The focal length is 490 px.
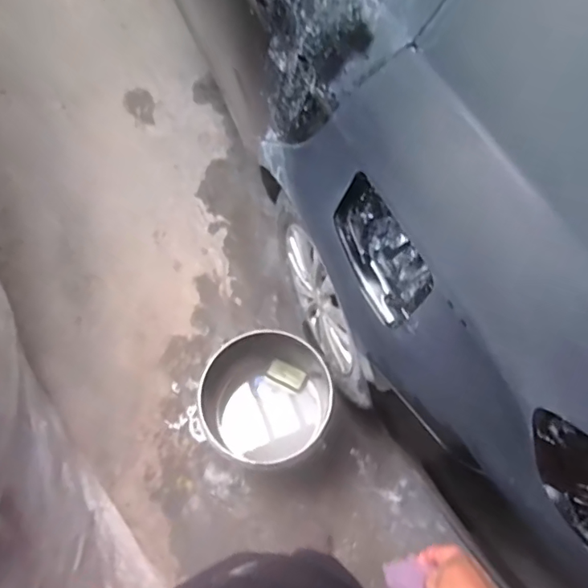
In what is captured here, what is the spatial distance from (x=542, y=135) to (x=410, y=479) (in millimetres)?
1036

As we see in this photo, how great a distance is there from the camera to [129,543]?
1.276m

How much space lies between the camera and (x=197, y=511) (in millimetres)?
1321

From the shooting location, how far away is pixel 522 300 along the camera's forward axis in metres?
0.622

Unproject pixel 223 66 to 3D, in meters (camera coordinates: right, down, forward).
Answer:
(-0.214, -0.693, 1.486)

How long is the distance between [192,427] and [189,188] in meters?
0.871

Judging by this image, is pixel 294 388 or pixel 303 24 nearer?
pixel 303 24

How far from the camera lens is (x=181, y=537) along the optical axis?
1.290m

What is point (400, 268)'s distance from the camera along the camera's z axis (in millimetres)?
778

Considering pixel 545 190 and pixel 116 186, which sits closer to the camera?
pixel 545 190

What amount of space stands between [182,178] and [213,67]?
0.413 meters

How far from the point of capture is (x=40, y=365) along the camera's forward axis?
1435mm

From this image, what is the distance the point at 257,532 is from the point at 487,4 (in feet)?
4.162

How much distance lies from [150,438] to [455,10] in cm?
125.0

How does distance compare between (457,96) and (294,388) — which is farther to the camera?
(294,388)

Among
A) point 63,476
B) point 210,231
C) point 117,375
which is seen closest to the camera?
point 63,476

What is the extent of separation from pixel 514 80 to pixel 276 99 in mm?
466

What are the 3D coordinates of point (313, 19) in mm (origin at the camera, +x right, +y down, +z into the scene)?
(31, -427, 760)

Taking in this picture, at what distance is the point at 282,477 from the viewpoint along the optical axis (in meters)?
1.359

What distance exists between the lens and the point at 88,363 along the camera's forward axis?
1.460 metres

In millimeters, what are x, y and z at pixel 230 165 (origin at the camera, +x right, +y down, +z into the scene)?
(-232, -472, 1797)

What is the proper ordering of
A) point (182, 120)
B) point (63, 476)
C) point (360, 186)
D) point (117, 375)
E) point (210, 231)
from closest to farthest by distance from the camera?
point (360, 186)
point (63, 476)
point (117, 375)
point (210, 231)
point (182, 120)

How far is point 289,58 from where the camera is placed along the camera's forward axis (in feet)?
2.780
